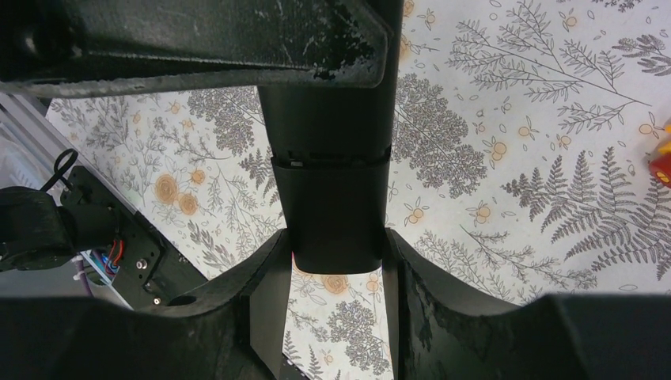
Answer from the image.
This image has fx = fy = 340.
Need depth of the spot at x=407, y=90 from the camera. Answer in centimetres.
33.7 centimetres

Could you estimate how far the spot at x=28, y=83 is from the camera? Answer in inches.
2.7 inches

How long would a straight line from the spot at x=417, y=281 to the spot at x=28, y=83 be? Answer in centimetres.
9.6 centimetres

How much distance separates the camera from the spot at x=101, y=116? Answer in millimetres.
483 millimetres

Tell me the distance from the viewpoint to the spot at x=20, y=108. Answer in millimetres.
543 millimetres

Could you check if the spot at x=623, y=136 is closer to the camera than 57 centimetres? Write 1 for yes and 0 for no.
1

